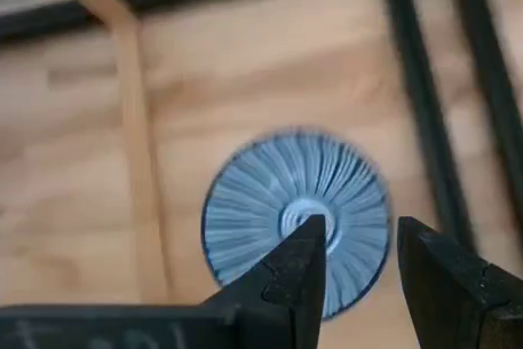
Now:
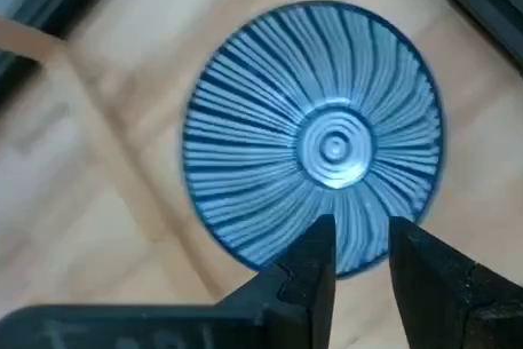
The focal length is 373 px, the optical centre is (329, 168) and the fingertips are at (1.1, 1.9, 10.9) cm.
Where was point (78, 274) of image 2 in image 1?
[54, 207]
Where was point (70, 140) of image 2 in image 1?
[105, 98]
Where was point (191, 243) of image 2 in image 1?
[167, 230]
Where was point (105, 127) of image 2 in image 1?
[142, 108]
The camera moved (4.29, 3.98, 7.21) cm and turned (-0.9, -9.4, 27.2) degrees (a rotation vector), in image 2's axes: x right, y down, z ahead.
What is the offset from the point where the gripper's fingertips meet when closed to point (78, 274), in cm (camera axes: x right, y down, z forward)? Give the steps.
In image 1: (54, 207)
Lens distortion: small
Without the rotation = (54, 207) rotated by (0.9, 9.4, -27.2) degrees = (179, 295)
Shift in x = 179 - 78 = 101 px
Pixels from centre = 179 - 329 = -150 px
Depth = (focal length × move right - pixels from centre × move ahead) / shift = (373 × 4.29 - (-150) × 7.21) / 101 = (1600.17 - (-1081.5)) / 101 = 2681.67 / 101 = 26.6 cm
Right of the camera ≈ -18.3 cm
Down from the camera ≈ 7.6 cm
Offset = (right, down, depth) - fingertips = (-18.3, 7.6, 26.6) - (1.1, 1.9, 10.9) = (-19.4, 5.7, 15.7) cm
Between the fingers? no
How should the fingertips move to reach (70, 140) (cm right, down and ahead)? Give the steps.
In image 1: (105, 98)
Lens distortion: small
Without the rotation = (105, 98) rotated by (0.9, 9.4, -27.2) degrees = (172, 186)
Shift in x = 172 - 70 = 102 px
Pixels from centre = 172 - 329 = -157 px
Depth = (focal length × move right - pixels from centre × move ahead) / shift = (373 × 4.29 - (-157) × 7.21) / 102 = (1600.17 - (-1131.97)) / 102 = 2732.14 / 102 = 26.8 cm
Right of the camera ≈ -18.9 cm
Down from the camera ≈ -2.1 cm
Offset = (right, down, depth) - fingertips = (-18.9, -2.1, 26.8) - (1.1, 1.9, 10.9) = (-20.0, -4.0, 15.9) cm
Between the fingers? no
